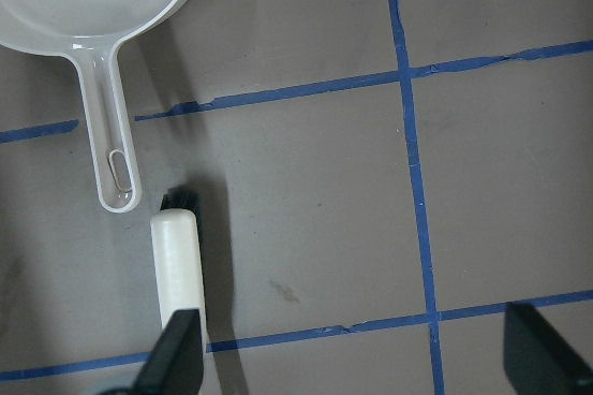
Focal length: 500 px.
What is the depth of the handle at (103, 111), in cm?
39.9
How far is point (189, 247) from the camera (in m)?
0.421
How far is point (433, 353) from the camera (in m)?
0.497
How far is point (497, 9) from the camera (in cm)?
44.1
